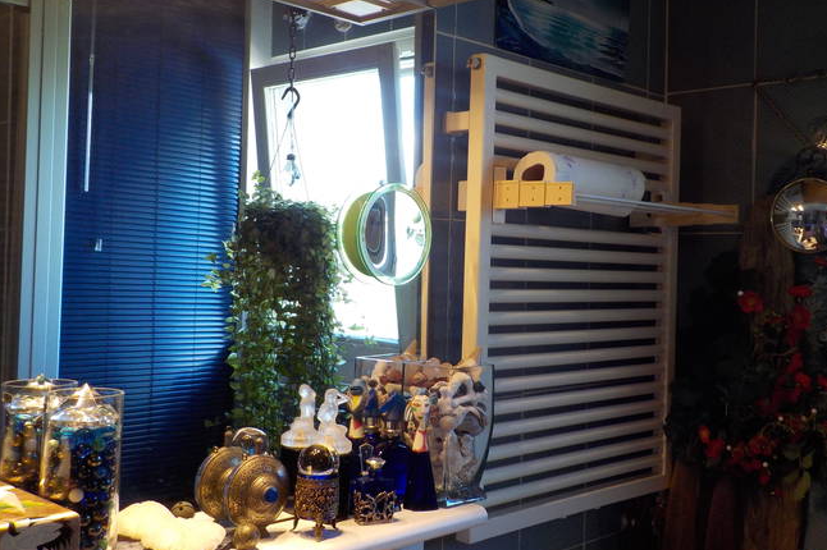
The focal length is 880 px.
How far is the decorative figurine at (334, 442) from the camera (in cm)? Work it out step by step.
Endpoints: (329, 388), (343, 517)
Real size ≈ 17.5 cm
Apparent size = √((343 − 329)² + (517 − 388)²) = 130 px
Depth = focal length × real size ÷ apparent size = 880 × 17.5 ÷ 130 = 118.5 cm
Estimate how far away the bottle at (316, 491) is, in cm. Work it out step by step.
Endpoints: (318, 444), (315, 538)
Real size ≈ 11.6 cm
Apparent size = √((318 − 315)² + (538 − 444)²) = 94 px
Depth = focal length × real size ÷ apparent size = 880 × 11.6 ÷ 94 = 108.6 cm
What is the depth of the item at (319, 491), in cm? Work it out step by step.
Endpoints: (320, 444), (315, 538)
Real size ≈ 11.6 cm
Apparent size = √((320 − 315)² + (538 − 444)²) = 94 px
Depth = focal length × real size ÷ apparent size = 880 × 11.6 ÷ 94 = 108.6 cm
